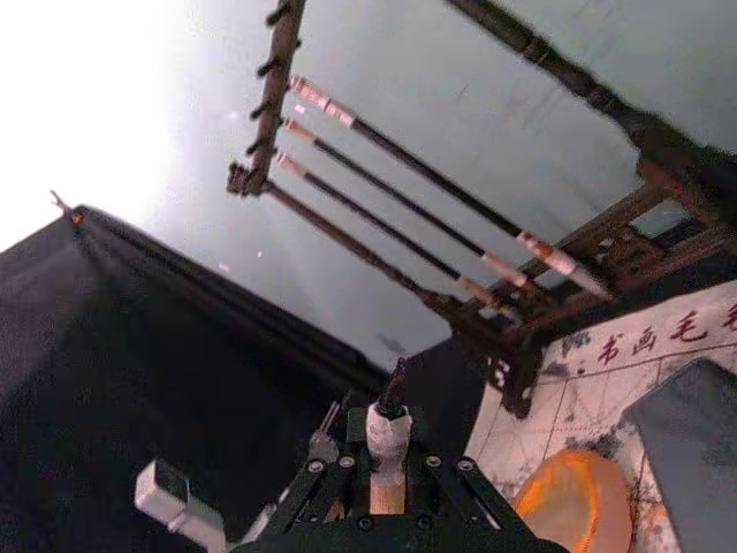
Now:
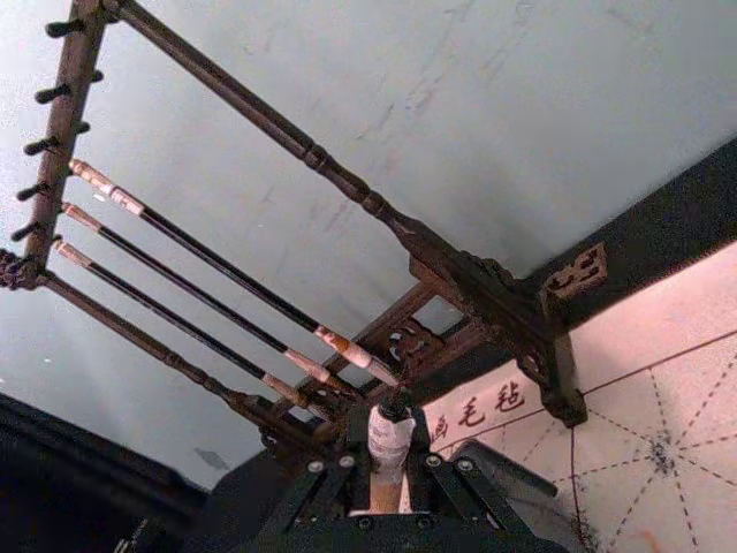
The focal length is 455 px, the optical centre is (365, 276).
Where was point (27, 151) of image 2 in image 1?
[258, 73]
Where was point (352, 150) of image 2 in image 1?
[563, 32]
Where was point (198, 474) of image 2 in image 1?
[379, 356]
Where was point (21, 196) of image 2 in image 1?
[252, 116]
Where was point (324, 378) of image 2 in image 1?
[520, 282]
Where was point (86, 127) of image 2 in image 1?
[299, 43]
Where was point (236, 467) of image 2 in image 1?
[414, 354]
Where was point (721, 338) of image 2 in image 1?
out of view
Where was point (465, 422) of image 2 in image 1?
[679, 337]
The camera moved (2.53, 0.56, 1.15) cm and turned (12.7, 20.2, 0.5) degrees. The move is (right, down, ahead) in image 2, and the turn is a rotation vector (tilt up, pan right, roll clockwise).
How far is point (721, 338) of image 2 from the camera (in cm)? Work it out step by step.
Same point in image 1: out of view, so can't triangulate
Depth by eye ≈ 21.5 cm
